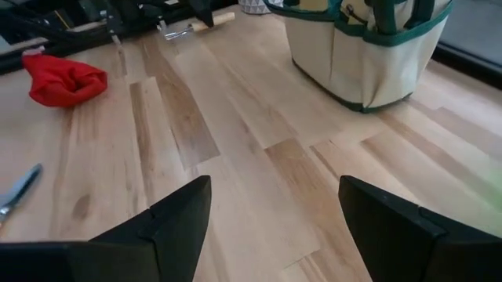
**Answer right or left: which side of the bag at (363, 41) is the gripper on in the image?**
left

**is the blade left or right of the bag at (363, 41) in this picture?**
left

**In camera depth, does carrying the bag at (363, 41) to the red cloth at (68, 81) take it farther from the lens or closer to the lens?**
farther

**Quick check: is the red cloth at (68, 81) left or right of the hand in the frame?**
left

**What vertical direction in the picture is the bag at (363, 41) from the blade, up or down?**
up

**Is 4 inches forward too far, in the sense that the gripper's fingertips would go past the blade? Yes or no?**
No

